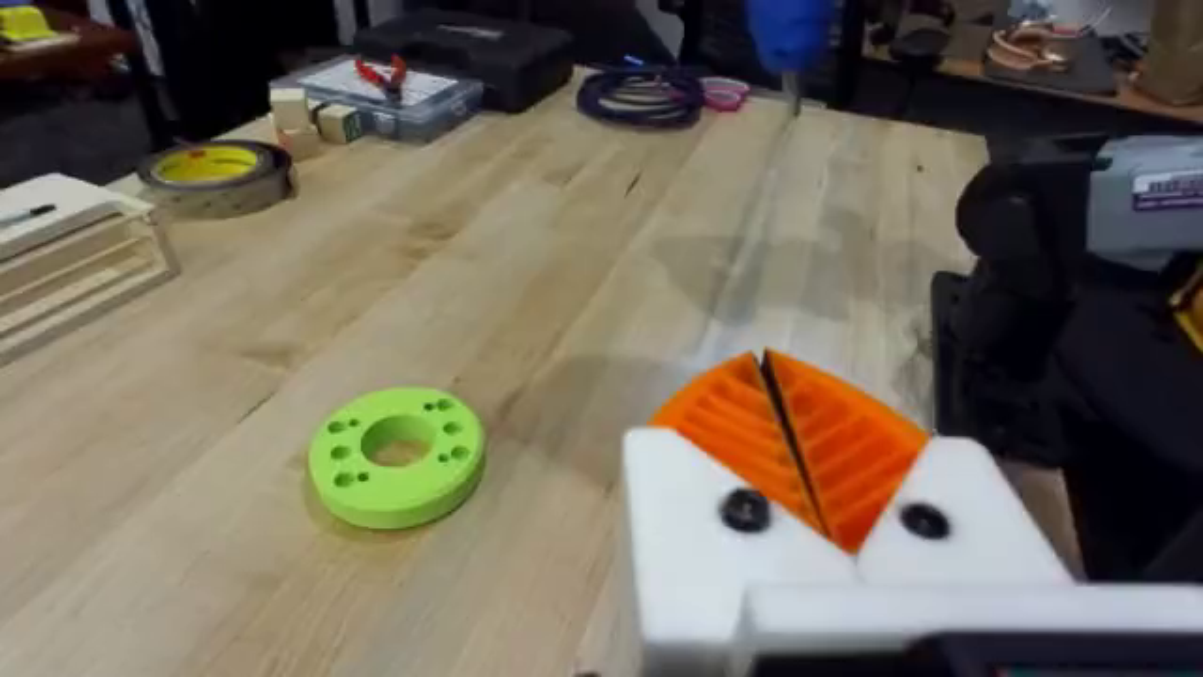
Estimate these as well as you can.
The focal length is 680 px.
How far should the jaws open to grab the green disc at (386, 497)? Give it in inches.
Roughly 3.4 in
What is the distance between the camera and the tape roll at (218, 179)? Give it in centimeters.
Roughly 59.9 cm
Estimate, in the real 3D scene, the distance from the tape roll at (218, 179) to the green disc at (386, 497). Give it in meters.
Roughly 0.416 m
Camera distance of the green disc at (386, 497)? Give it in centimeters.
Roughly 32.9 cm
